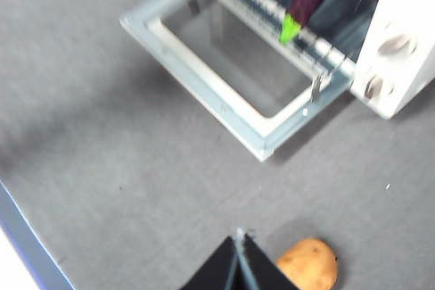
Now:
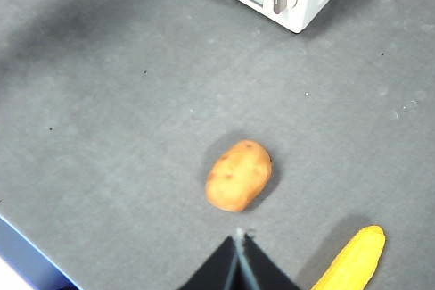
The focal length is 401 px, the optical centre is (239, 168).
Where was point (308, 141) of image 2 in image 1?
[382, 243]
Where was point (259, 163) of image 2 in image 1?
[324, 274]
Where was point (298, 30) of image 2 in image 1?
[388, 117]
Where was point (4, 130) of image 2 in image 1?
[77, 183]
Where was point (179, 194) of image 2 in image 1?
hidden
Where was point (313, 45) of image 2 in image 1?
[402, 129]
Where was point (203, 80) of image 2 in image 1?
[277, 155]
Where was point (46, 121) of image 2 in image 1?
[118, 179]
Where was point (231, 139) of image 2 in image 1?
[297, 227]
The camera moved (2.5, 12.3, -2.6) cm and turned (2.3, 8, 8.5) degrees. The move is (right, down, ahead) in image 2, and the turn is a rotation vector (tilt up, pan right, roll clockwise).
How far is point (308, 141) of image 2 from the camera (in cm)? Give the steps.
Match in image 1: (382, 243)
Lens distortion: small
Without the rotation = (382, 243) rotated by (-2.3, -8, -8.5) degrees = (333, 239)
Parallax in y = 239 - 141 = 98 px
Pixels from centre = 239 - 168 = 71 px
Depth = (focal length · move down - pixels from centre · move ahead) / parallax = (401 · 12.3 - 71 · (-2.6)) / 98 = (4932.3 - (-184.6)) / 98 = 5116.9 / 98 = 52.2 cm
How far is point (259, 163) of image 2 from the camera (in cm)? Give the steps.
Match in image 1: (324, 274)
Lens distortion: small
Without the rotation = (324, 274) rotated by (-2.3, -8, -8.5) degrees = (283, 279)
Parallax in y = 279 - 163 = 116 px
Pixels from centre = 279 - 168 = 111 px
Depth = (focal length · move down - pixels from centre · move ahead) / parallax = (401 · 12.3 - 111 · (-2.6)) / 116 = (4932.3 - (-288.6)) / 116 = 5220.9 / 116 = 45.0 cm
